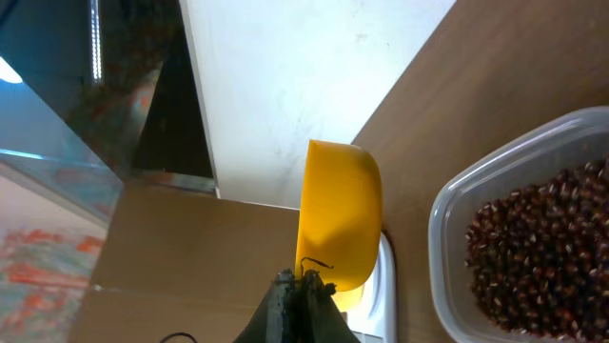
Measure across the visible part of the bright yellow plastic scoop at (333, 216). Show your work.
Real size ≈ 2.9 cm
Endpoints: (301, 213), (380, 221)
Size in pixels = √((380 − 301)² + (221 − 213)²) = 79 px
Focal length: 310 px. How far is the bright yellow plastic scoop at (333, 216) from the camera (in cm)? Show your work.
Depth = focal length × real size ÷ size in pixels = 310 × 2.9 ÷ 79 = 11.4 cm
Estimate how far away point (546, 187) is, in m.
0.193
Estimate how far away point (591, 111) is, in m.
0.141
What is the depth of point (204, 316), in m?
1.135
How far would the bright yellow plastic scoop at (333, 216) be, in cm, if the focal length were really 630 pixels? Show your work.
Depth = focal length × real size ÷ size in pixels = 630 × 2.9 ÷ 79 = 23.1 cm
